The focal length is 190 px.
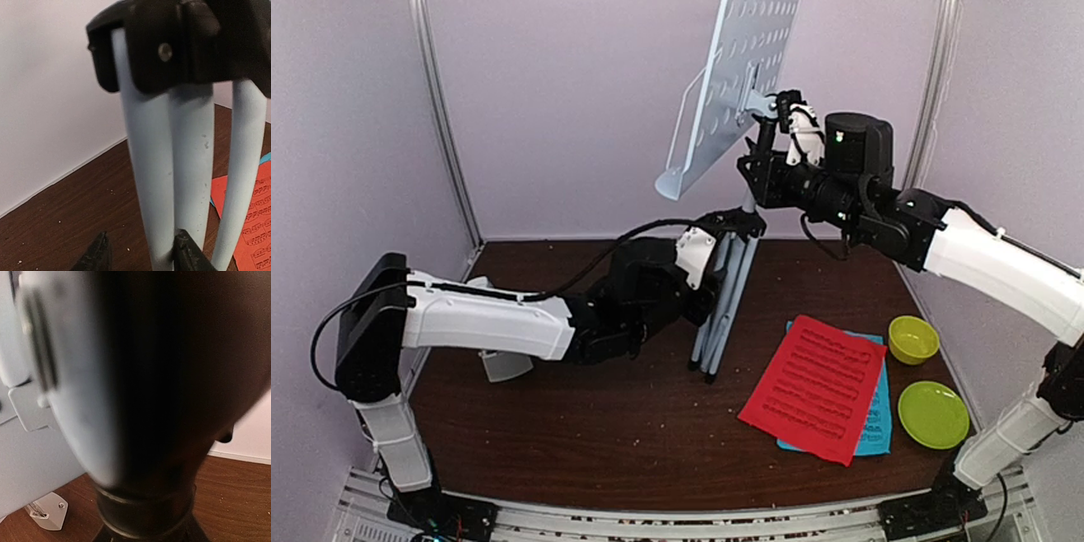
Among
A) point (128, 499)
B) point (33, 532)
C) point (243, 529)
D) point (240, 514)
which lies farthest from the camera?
point (33, 532)

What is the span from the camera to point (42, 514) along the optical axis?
0.45 m

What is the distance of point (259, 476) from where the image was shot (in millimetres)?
442

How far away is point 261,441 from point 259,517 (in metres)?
0.22

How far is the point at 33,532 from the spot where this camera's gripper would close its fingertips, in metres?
0.62

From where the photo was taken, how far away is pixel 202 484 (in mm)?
493

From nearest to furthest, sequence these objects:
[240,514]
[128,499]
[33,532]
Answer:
1. [128,499]
2. [240,514]
3. [33,532]

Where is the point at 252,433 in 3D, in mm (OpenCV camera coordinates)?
(330, 77, 471)

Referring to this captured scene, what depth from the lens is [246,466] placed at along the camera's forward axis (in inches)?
19.15

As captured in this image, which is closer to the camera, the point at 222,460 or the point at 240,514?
the point at 240,514

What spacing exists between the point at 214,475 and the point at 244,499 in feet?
0.39

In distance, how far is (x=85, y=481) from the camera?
62.2cm

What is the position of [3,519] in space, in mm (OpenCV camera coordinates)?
(-510, 425, 524)

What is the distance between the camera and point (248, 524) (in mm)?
344

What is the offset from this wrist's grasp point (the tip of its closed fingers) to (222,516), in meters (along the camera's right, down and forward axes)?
(0.206, 0.223, 0.299)

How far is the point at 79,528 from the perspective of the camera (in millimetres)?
468

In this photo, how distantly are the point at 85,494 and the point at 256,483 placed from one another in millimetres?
526

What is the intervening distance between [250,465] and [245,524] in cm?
19.1

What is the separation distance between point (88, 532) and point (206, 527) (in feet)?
1.05

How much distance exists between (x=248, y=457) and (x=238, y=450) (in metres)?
0.04

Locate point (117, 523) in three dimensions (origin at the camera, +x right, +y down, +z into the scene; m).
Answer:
(-0.007, 0.039, 0.056)

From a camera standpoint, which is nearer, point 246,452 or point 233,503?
point 233,503

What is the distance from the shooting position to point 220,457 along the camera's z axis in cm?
55.1

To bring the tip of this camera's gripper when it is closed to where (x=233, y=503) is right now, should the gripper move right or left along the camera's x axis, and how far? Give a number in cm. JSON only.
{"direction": "right", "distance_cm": 24.3}

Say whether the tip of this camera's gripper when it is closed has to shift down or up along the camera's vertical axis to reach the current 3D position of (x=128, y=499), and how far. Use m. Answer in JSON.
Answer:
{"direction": "up", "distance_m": 0.027}

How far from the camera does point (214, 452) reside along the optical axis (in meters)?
0.57

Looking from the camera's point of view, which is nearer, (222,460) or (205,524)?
(205,524)
